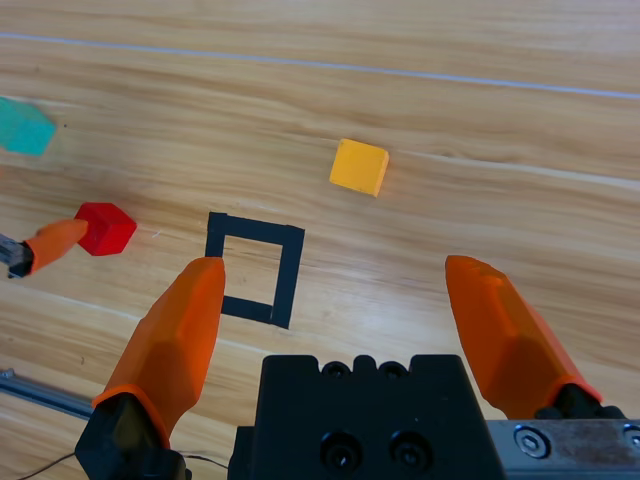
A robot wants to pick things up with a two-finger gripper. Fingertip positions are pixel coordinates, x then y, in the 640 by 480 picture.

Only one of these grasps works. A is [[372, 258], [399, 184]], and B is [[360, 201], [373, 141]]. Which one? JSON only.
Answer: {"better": "B", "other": "slips"}

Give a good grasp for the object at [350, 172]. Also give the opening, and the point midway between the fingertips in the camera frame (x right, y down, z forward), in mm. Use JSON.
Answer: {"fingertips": [[329, 160], [396, 180]], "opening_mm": 64, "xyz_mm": [38, -70, 355]}

